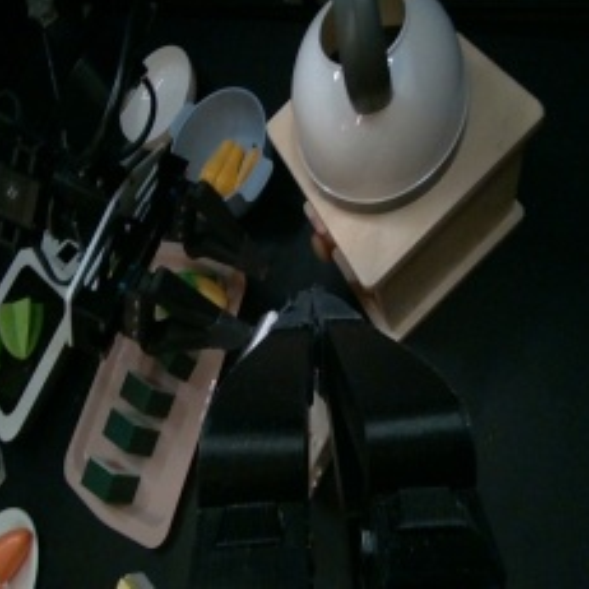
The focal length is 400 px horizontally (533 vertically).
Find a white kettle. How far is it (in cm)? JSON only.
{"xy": [381, 90], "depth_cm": 21.6}
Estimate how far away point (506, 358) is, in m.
0.32
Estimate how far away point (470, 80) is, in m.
0.28
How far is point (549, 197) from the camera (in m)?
0.35
